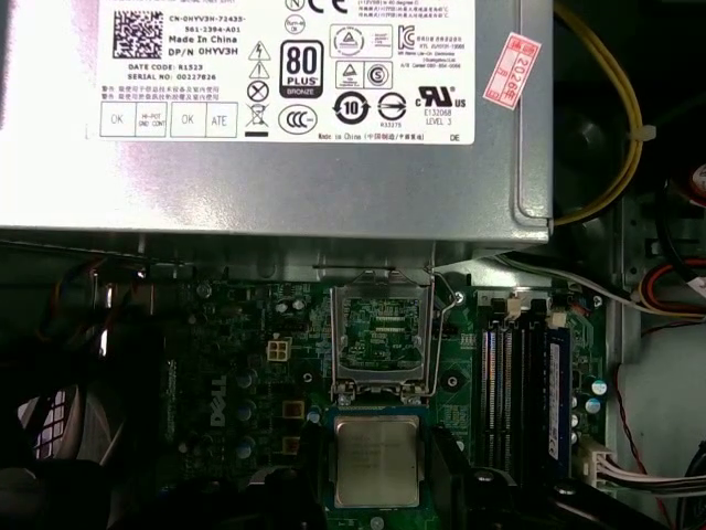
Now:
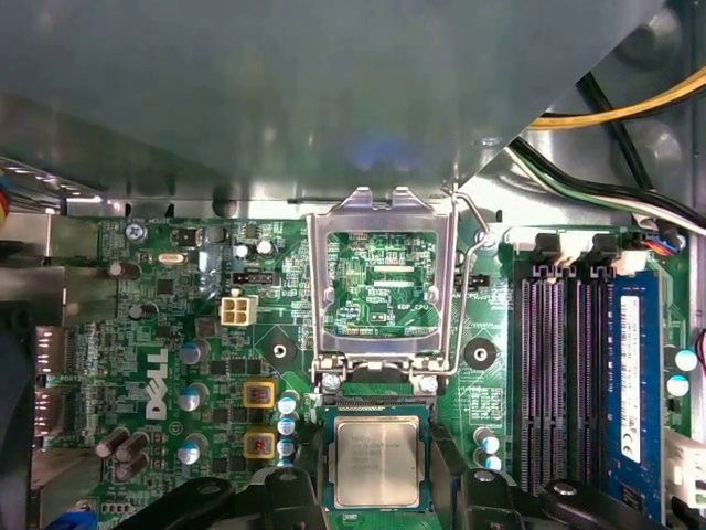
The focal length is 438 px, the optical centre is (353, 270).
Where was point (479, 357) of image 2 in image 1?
[451, 383]
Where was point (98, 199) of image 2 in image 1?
[173, 264]
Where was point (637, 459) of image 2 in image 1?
[556, 458]
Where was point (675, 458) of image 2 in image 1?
[586, 457]
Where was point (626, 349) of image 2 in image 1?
[552, 380]
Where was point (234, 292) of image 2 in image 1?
[275, 335]
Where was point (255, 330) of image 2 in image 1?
[289, 362]
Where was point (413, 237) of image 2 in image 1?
[403, 299]
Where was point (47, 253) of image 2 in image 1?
[151, 312]
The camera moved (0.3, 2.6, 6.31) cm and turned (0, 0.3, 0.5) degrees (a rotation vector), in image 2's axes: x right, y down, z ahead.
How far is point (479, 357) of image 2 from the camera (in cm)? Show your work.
Same point in image 1: (451, 383)
Lens distortion: small
Corrected for the turn = (451, 383) rotated by (0, -0.3, -0.5) degrees = (450, 382)
Parallax in x = 450 - 479 = -29 px
Pixels from centre = 450 - 353 = 97 px
Depth = (focal length * move right - pixels from centre * move ahead) / parallax = (438 * 0.3 - 97 * 6.31) / (-29) = (131.4 - 612.07) / (-29) = -480.67 / (-29) = 16.6 cm
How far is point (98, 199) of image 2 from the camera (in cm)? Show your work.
Same point in image 1: (173, 264)
Lens distortion: small
Corrected for the turn = (173, 264) rotated by (0, -0.3, -0.5) degrees = (170, 266)
Parallax in x = 170 - 98 = 72 px
Pixels from centre = 170 - 353 = -183 px
Depth = (focal length * move right - pixels from centre * move ahead) / parallax = (438 * 0.3 - (-183) * 6.31) / 72 = (131.4 - (-1154.73)) / 72 = 1286.13 / 72 = 17.9 cm
